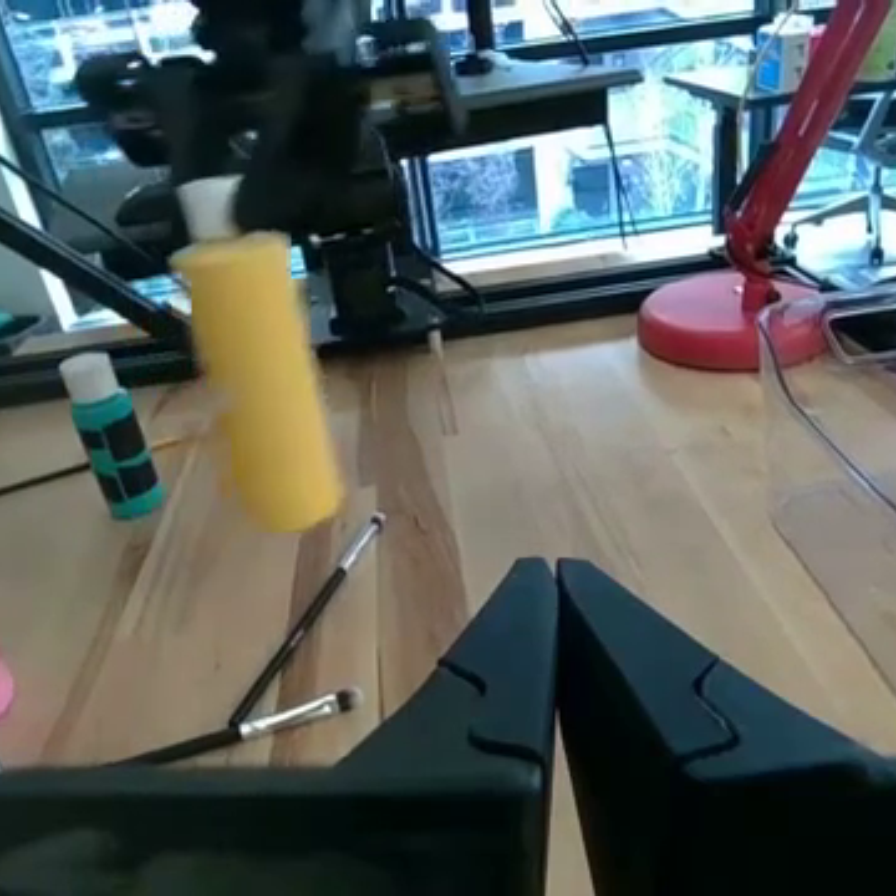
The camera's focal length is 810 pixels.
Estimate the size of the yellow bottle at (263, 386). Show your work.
Physical span ≈ 14.0 cm
Edges: (227, 240), (299, 527)
Span in the image = sqrt((299 - 227)^2 + (527 - 240)^2) = 296 px
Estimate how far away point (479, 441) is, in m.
0.531
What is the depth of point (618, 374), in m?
0.599
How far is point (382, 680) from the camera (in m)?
0.352
